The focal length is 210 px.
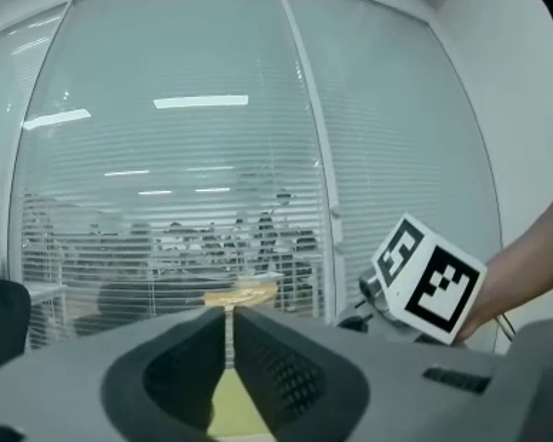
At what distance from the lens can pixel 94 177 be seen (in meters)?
0.488

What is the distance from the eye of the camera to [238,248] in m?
0.594

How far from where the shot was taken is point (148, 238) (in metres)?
0.530

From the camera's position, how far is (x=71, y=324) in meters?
0.448

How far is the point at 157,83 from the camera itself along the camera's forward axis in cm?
55.4

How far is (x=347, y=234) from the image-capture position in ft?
2.217

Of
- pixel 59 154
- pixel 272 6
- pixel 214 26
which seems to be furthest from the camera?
pixel 272 6

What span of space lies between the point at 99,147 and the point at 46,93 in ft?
1.283

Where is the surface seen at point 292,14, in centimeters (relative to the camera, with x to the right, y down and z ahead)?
(12.1, -88.9, 71.9)

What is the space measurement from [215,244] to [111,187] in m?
0.357

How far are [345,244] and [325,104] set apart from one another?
47.5 centimetres

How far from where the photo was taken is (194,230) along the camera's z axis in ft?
1.855

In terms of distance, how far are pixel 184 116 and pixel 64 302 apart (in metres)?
0.712

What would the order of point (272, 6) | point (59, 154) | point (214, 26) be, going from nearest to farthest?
point (59, 154), point (214, 26), point (272, 6)

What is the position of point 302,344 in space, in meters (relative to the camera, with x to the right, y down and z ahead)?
(0.011, 0.044, 0.074)

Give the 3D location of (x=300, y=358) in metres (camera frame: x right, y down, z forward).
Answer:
(0.010, 0.047, 0.069)

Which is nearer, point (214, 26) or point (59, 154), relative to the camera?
point (59, 154)

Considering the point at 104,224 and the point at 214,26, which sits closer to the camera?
the point at 104,224

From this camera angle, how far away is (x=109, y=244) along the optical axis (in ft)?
1.628

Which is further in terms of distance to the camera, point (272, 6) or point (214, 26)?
point (272, 6)

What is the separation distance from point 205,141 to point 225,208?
0.698 ft

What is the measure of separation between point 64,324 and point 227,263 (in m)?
0.573

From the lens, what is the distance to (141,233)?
52.5cm
